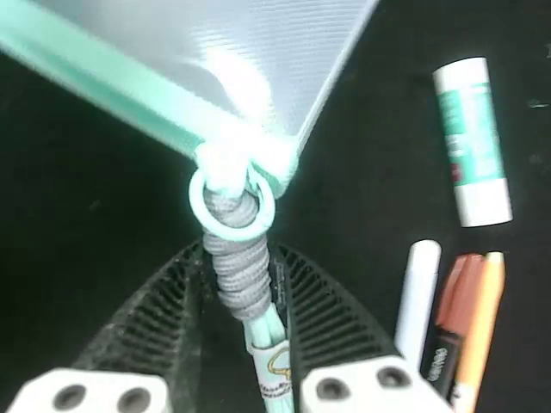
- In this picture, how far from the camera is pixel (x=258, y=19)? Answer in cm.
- 17.8 cm.
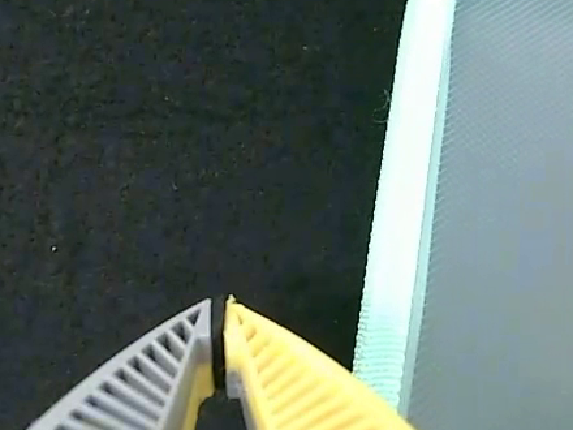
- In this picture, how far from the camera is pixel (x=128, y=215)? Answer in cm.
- 16.7 cm.
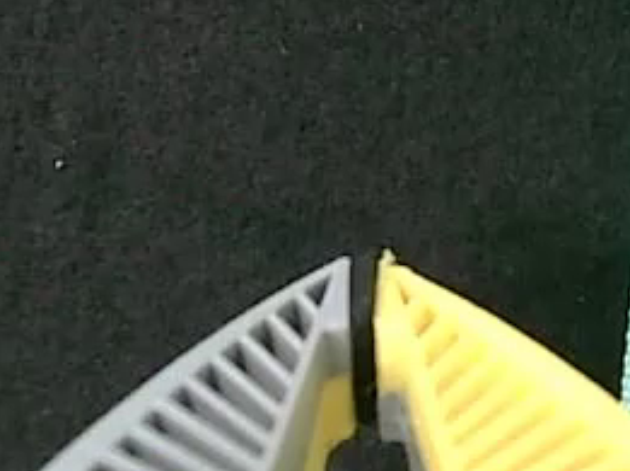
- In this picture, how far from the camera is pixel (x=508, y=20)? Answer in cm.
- 16.8 cm.
